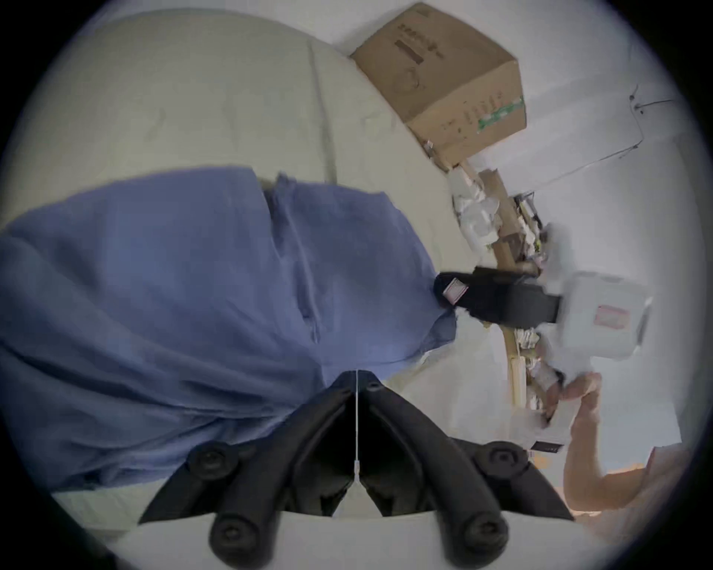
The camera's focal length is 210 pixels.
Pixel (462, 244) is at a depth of 51.2 centimetres.
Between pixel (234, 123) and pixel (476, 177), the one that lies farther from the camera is pixel (476, 177).
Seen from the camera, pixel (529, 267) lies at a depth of 111.4 centimetres.
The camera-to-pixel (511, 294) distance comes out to 13.2 centimetres.
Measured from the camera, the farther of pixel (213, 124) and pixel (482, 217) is pixel (482, 217).
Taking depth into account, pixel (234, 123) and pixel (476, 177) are 147.1 centimetres apart.
